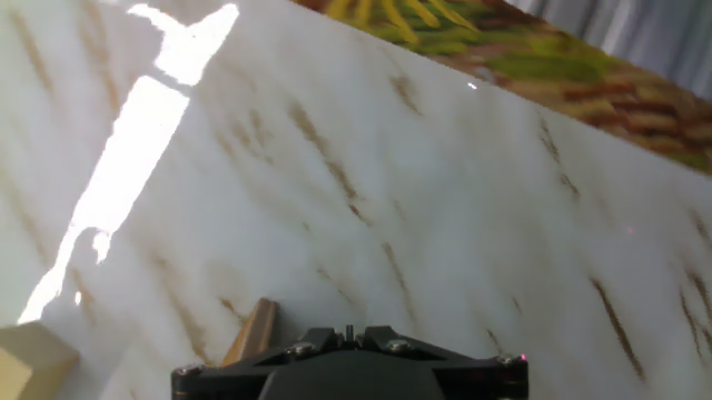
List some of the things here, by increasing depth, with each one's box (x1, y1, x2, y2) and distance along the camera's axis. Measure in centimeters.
brown wooden block: [221, 298, 278, 367]; 36.1 cm
beige wooden block: [0, 322, 78, 400]; 43.6 cm

